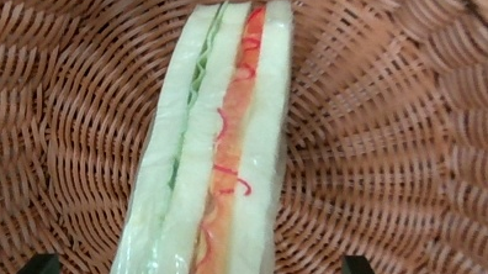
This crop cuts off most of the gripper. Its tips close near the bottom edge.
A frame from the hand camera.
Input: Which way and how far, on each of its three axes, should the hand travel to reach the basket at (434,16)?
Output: Right: 9.5 centimetres, then up: 8.4 centimetres, then forward: 5.3 centimetres.
